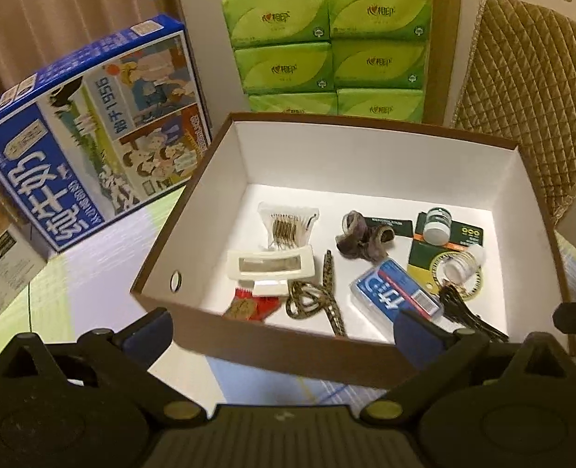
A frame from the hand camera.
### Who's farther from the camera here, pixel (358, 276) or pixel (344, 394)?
Pixel (358, 276).

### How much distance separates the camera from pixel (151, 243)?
Approx. 427 millimetres.

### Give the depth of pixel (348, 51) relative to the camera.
Approx. 410 millimetres.

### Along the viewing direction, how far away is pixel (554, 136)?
Approx. 617 millimetres.

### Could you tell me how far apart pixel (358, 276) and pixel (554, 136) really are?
Approx. 674 millimetres.

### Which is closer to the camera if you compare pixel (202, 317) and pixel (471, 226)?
Pixel (202, 317).

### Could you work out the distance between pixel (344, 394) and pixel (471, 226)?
Approx. 257 millimetres.

